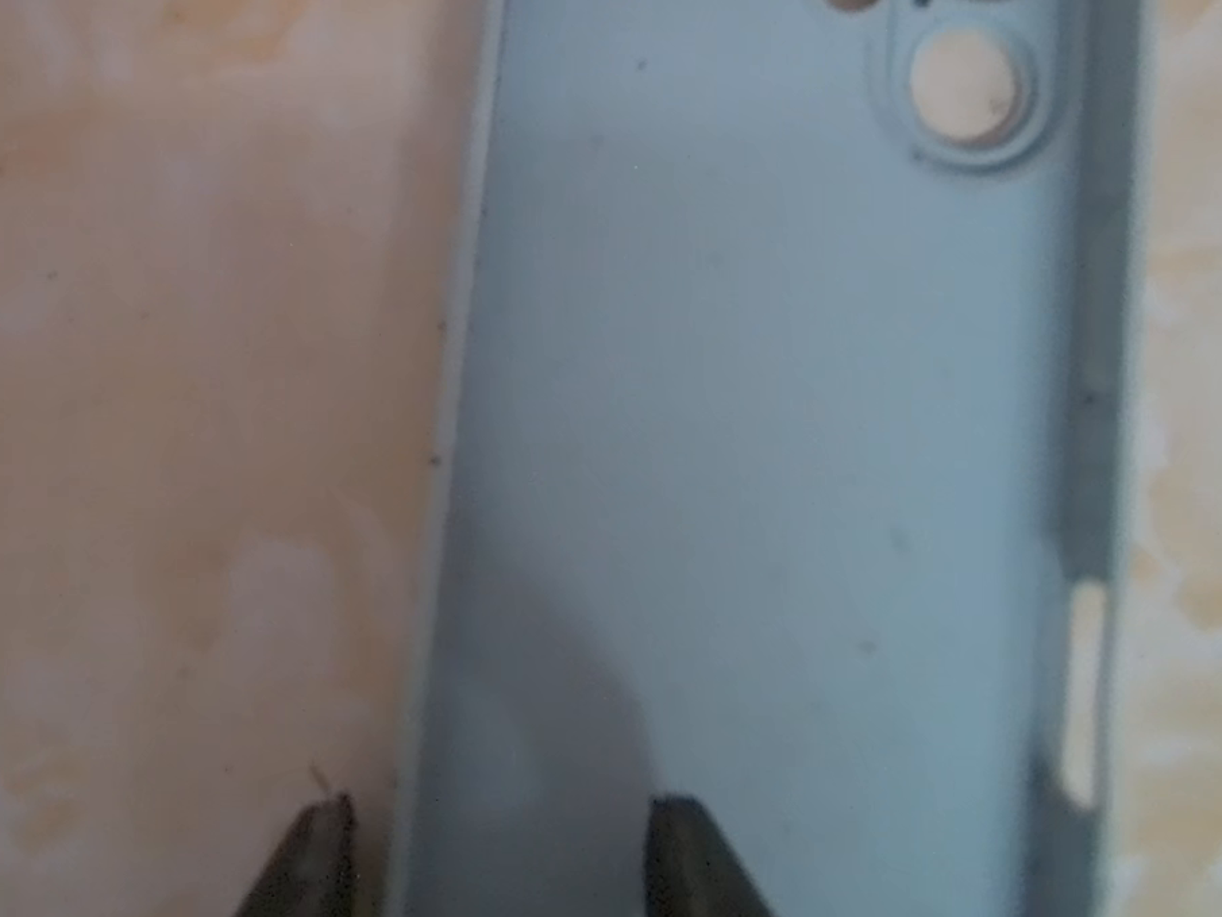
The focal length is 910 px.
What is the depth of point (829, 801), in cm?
10.3
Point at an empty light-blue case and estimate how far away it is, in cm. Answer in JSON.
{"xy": [768, 450], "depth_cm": 10.6}
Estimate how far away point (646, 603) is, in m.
0.103
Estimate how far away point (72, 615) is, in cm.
10.0
